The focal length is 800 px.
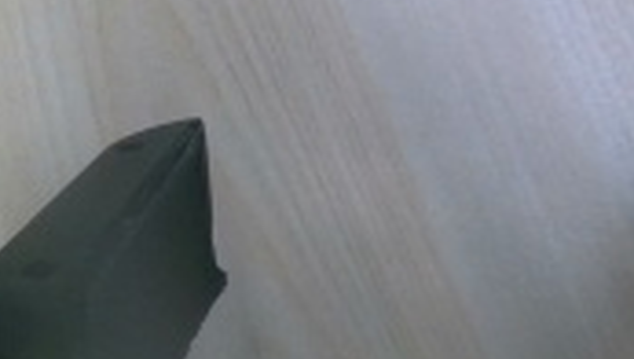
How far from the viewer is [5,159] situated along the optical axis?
157 millimetres

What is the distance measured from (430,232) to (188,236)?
56 millimetres

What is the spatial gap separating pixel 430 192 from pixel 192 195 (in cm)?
5.6

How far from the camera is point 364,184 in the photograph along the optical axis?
0.14 metres

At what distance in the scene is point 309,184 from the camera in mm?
144

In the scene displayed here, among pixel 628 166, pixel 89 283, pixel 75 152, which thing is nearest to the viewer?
pixel 89 283

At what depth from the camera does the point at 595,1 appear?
5.34 inches

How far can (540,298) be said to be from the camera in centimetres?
13.3

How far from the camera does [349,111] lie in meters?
0.14

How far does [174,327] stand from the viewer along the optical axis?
0.09 metres

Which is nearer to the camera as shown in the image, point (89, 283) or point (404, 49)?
point (89, 283)

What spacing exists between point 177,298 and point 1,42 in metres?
0.09

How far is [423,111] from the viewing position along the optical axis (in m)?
0.14

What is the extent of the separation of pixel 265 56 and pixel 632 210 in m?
0.07

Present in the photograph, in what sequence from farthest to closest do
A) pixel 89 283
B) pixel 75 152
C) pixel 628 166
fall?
pixel 75 152, pixel 628 166, pixel 89 283

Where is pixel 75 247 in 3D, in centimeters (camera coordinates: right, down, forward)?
(-2.1, 0.6, 7.4)

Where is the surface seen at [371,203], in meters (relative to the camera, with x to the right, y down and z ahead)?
(0.010, 0.004, 0.141)

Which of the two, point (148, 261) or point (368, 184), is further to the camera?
point (368, 184)

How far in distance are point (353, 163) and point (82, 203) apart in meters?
0.07

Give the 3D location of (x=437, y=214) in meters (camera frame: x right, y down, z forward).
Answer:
(0.021, 0.006, 0.138)

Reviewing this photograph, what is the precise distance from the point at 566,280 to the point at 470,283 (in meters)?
0.02

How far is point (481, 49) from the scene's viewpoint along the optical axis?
0.14 metres

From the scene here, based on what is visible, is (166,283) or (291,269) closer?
(166,283)
